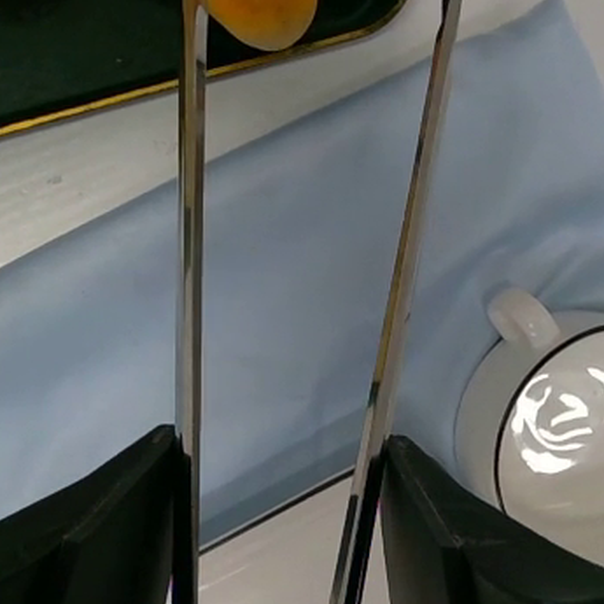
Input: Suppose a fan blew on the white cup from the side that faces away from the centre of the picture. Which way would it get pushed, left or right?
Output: left
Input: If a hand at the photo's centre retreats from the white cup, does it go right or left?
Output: left
